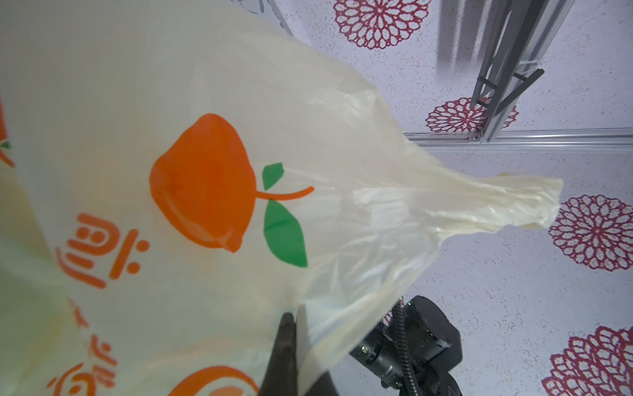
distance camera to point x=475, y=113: 63.7 cm
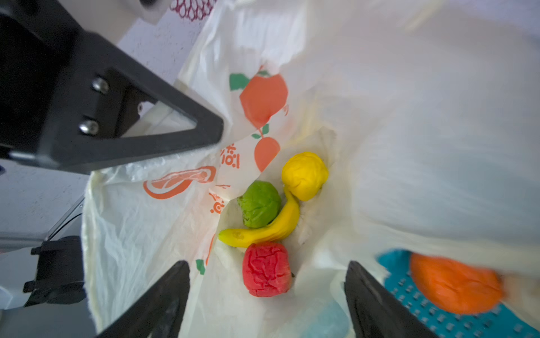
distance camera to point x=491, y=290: 17.8 cm
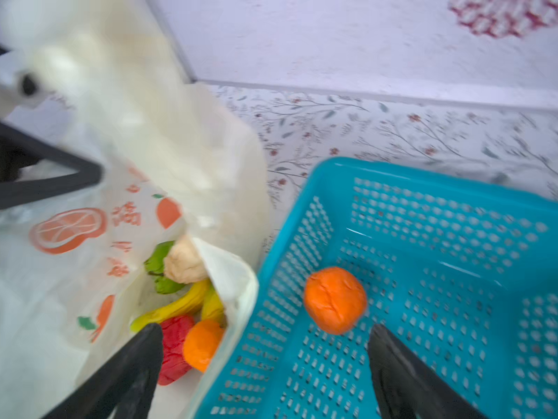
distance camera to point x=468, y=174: 35.1 cm
